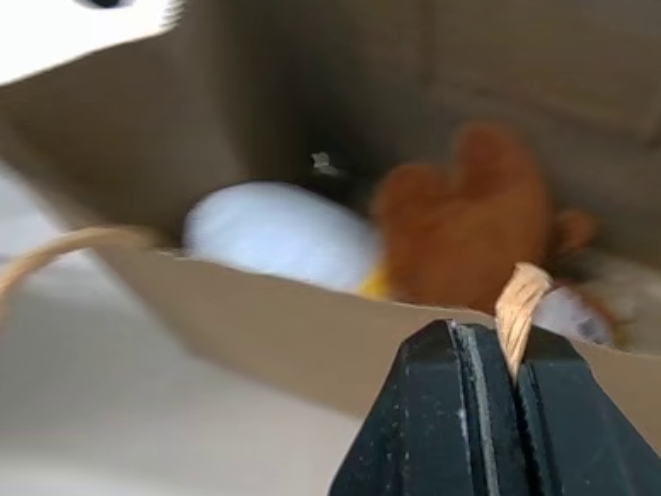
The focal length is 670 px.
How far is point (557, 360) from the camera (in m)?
0.076
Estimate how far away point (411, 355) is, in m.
0.077
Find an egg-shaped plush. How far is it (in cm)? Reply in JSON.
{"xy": [271, 234], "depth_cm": 24.0}
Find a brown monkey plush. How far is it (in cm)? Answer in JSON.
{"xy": [471, 224], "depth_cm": 24.4}
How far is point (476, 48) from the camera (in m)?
0.235
